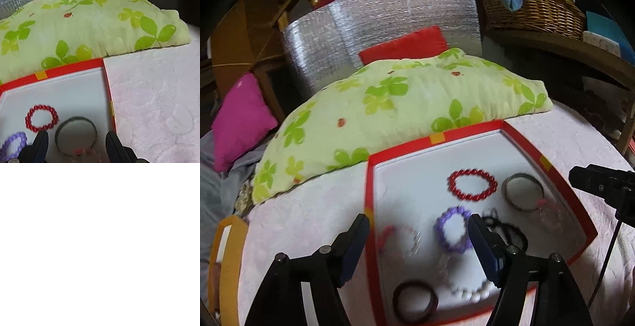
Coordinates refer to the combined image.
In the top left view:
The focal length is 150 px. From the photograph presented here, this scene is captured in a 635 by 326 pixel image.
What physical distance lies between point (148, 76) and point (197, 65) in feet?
0.41

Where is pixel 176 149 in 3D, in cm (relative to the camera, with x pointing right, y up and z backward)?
(10.9, -8.8, -17.2)

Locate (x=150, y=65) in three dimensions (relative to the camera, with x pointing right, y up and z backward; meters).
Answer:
(0.108, 0.035, -0.310)

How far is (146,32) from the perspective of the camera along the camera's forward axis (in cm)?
31.7

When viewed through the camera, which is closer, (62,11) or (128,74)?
(128,74)

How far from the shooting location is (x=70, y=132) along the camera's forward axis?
21.5 centimetres

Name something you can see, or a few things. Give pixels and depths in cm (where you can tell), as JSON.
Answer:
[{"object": "grey bangle", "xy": [75, 134]}, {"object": "red-rimmed white tray", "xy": [41, 76], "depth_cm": 31.7}]

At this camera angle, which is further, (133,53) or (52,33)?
(133,53)

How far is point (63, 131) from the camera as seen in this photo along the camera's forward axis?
217 millimetres

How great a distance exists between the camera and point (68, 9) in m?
0.36

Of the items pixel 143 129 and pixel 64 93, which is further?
pixel 64 93

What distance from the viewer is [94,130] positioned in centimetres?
21.1

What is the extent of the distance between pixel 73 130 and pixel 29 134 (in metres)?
0.08

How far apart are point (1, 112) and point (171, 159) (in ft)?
1.11

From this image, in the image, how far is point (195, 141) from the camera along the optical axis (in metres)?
0.17

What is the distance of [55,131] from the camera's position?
0.720 feet

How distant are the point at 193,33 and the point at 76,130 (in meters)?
0.44

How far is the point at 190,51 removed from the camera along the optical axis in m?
0.33
